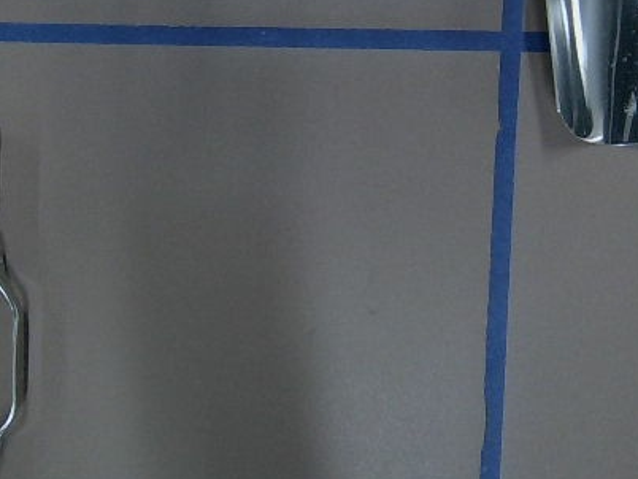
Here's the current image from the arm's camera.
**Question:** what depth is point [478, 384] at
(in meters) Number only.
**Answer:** 0.376

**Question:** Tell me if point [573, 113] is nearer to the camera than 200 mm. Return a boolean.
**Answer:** false

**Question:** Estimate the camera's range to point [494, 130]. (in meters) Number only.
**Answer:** 0.365

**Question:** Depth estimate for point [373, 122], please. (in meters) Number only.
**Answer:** 0.368

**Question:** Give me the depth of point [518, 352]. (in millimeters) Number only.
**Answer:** 373

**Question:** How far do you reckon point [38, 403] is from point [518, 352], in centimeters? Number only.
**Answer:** 25.0

